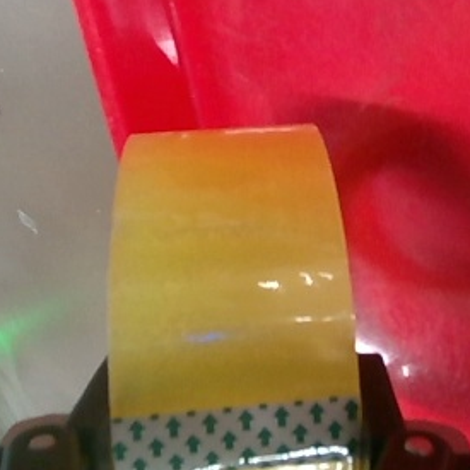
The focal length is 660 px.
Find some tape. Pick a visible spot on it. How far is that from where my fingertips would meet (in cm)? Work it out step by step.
Where the fingertips would meet: at (251, 387), depth ≈ 16.4 cm
Tape: at (231, 282), depth ≈ 12.4 cm
Ahead = object depth − fingertip depth = 12.4 − 16.4 = -4.0 cm
Right of the fingertips ≈ -0.1 cm
Down from the fingertips ≈ -3.4 cm
Straight-line distance = √(ahead² + right² + down²) = √((-4.0)² + (-0.1)² + (-3.4)²) = 5.3 cm
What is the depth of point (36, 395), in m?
0.795
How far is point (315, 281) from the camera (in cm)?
12.5
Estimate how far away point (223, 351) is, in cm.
12.1
